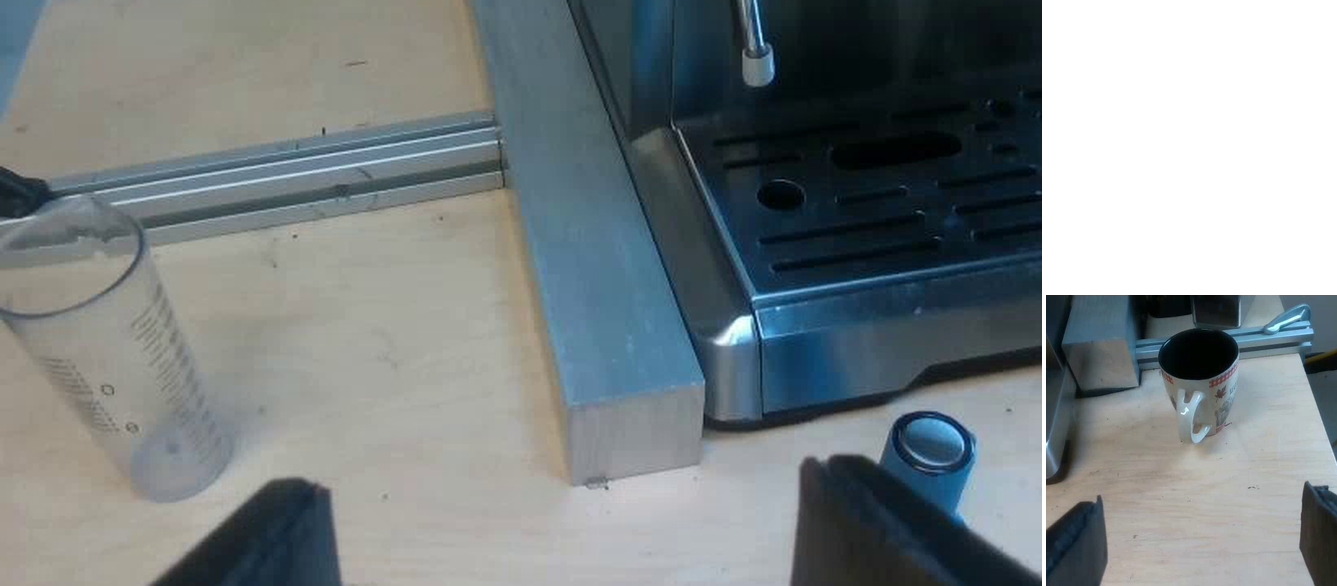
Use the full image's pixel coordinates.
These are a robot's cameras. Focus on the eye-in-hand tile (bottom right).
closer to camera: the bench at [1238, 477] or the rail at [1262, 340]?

The bench

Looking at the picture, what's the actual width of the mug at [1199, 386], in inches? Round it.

Approx. 3 inches

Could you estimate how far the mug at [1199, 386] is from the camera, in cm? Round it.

Approx. 36 centimetres

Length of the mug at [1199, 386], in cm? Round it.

Approx. 12 centimetres

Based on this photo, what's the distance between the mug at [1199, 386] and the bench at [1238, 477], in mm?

Approx. 111 millimetres

